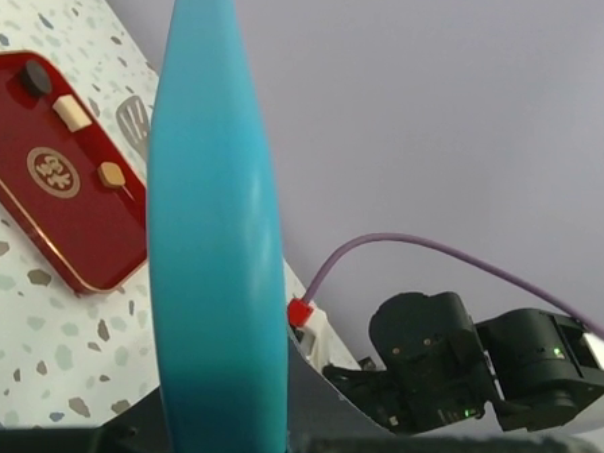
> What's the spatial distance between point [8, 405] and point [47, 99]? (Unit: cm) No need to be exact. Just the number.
32
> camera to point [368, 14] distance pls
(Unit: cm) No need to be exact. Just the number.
71
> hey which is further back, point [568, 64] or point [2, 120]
point [568, 64]
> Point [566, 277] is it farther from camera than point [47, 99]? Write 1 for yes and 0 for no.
1
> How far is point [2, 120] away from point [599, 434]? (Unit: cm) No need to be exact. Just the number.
64
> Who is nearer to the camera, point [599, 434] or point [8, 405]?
point [8, 405]
